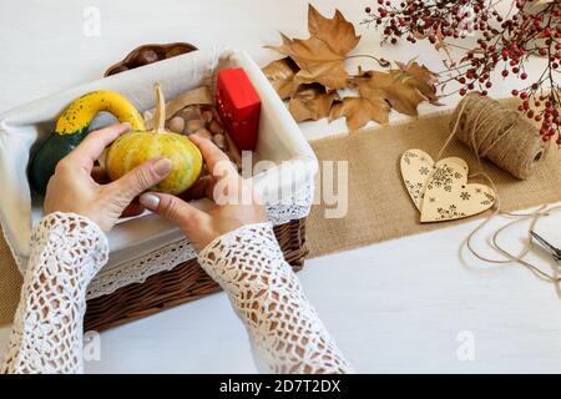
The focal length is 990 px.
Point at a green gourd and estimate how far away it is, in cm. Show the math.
Pixel: (77, 132)
Endpoints: (28, 173), (121, 95)
Span in the image = √((121 - 28)² + (173 - 95)²) = 121 px
Real span ≈ 13.8 cm
Depth = focal length · real span / span in the image = 990 · 13.8 / 121 = 112.9 cm
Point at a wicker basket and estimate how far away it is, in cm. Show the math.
Pixel: (178, 286)
Endpoints: (84, 323), (303, 238)
Span in the image = √((303 - 84)² + (323 - 238)²) = 235 px
Real span ≈ 27.3 cm
Depth = focal length · real span / span in the image = 990 · 27.3 / 235 = 115.0 cm
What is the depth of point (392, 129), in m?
1.34
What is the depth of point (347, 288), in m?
1.21
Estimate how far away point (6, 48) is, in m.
1.40
